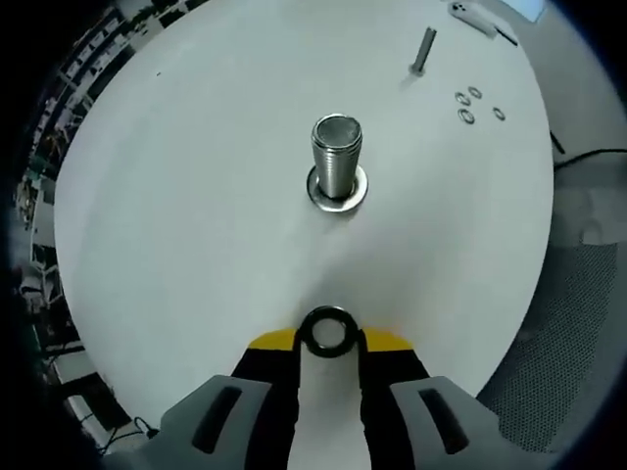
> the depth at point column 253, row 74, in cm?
15.7 cm.
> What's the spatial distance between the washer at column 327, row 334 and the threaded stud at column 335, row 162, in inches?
4.1 in.
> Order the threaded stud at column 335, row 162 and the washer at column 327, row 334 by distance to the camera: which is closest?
The threaded stud.
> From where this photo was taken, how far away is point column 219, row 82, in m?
0.158 m.
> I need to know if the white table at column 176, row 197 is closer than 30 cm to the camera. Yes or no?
Yes.
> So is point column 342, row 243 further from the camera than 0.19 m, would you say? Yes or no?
No.
